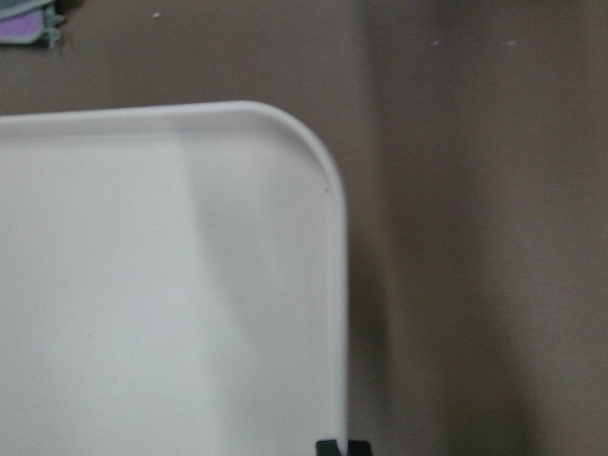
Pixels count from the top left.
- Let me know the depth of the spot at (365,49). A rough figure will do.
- The spot at (365,49) is at a depth of 10 inches.
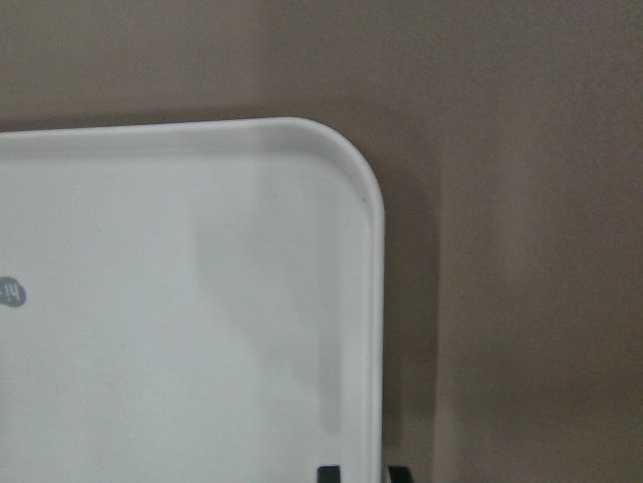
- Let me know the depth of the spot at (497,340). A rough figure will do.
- The spot at (497,340) is at a depth of 6 inches.
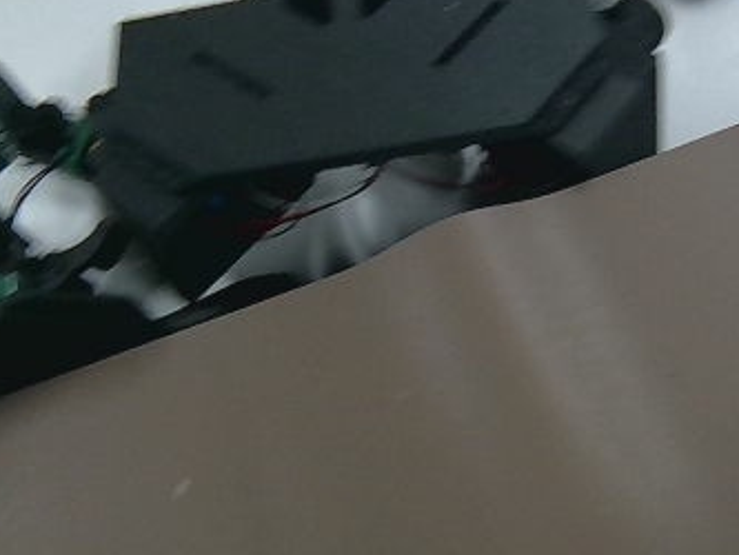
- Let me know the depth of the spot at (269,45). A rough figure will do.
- The spot at (269,45) is at a depth of 21 inches.
